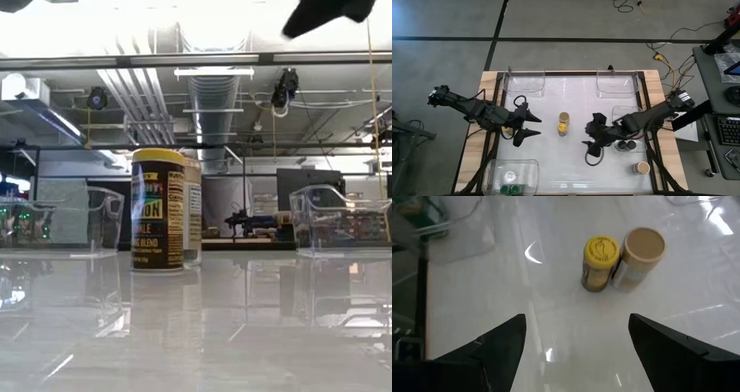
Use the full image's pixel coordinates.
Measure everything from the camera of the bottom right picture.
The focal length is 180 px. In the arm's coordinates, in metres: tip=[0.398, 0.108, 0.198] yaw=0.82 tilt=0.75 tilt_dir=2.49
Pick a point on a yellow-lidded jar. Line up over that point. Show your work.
Yellow-lidded jar: pixel (600, 263)
Where the gripper would land: (582, 351)
Offset right in the picture ~ 0.027 m
Offset up in the picture ~ 0.104 m
Picture right, in the arm's axes = (cos(yaw), sin(yaw)) = (cos(0.82), sin(0.82)) = (0.682, 0.731)
Picture up, in the arm's axes = (-sin(yaw), cos(yaw)) = (-0.731, 0.682)
Move = offset right * picture right + offset up * picture up = 0.027 * (0.682, 0.731) + 0.104 * (-0.731, 0.682) = (-0.058, 0.091) m
New position = tip + move = (0.398, 0.108) + (-0.058, 0.091) = (0.340, 0.199) m
Length of the move = sqrt((-0.058)**2 + 0.091**2) = 0.108 m
Lined up before the move (within 0.02 m)? 0.108 >= 0.02, so no
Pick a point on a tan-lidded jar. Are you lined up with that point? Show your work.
Tan-lidded jar: pixel (639, 257)
Where the gripper would land: (582, 351)
Offset right in the picture ~ 0.079 m
Offset up in the picture ~ 0.108 m
Picture right, in the arm's axes = (cos(yaw), sin(yaw)) = (cos(0.82), sin(0.82)) = (0.682, 0.731)
Picture up, in the arm's axes = (-sin(yaw), cos(yaw)) = (-0.731, 0.682)
Move = offset right * picture right + offset up * picture up = 0.079 * (0.682, 0.731) + 0.108 * (-0.731, 0.682) = (-0.025, 0.131) m
New position = tip + move = (0.398, 0.108) + (-0.025, 0.131) = (0.373, 0.239) m
Length of the move = sqrt((-0.025)**2 + 0.131**2) = 0.133 m
Lined up (within 0.02 m)? 0.133 >= 0.02, so no
